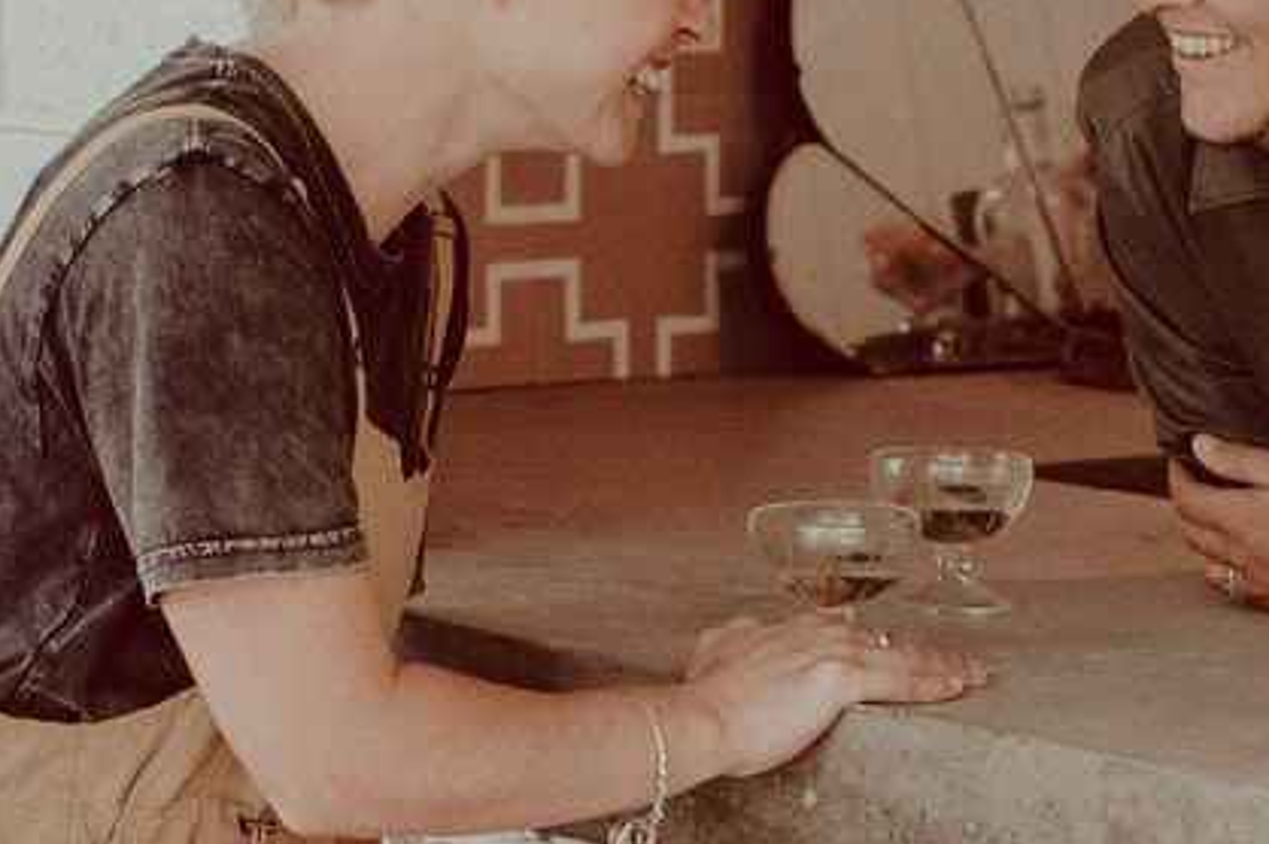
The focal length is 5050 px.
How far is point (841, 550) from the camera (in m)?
2.992
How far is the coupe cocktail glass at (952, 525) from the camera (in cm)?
311.3
